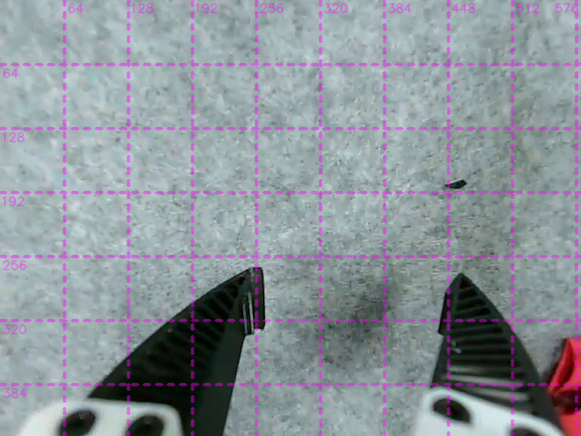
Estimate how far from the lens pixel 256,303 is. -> roughly 125 millimetres
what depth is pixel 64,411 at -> roughly 72 millimetres
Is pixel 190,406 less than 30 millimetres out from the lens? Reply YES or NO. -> NO
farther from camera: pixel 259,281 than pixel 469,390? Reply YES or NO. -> YES
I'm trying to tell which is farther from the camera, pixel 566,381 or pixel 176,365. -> pixel 566,381
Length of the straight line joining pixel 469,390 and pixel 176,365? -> roughly 60 millimetres
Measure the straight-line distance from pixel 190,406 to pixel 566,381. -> roughly 168 millimetres
